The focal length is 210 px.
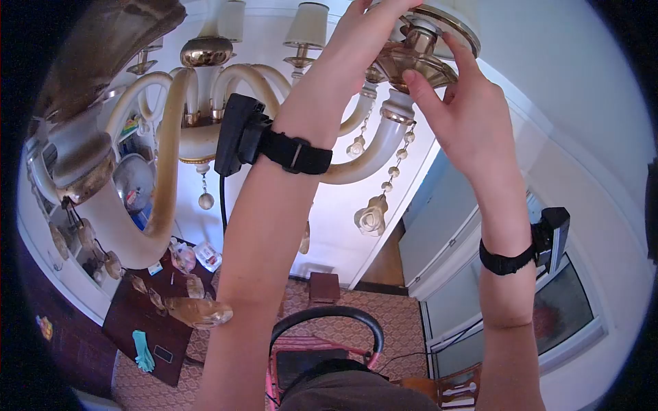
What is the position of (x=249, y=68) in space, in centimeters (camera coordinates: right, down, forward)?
(-13.1, -20.3, 23.3)

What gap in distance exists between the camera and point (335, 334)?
7.416 ft

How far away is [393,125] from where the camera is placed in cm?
21.2

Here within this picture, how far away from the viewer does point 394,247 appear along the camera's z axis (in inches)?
143.04

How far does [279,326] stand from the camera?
1.789ft

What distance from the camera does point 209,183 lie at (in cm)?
41.1

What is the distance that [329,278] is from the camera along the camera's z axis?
7.101 feet

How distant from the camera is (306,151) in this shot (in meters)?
0.160

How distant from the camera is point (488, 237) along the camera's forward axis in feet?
0.532

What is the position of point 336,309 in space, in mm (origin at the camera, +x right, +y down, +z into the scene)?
(-14, 314, 616)

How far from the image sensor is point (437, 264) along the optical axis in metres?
2.695
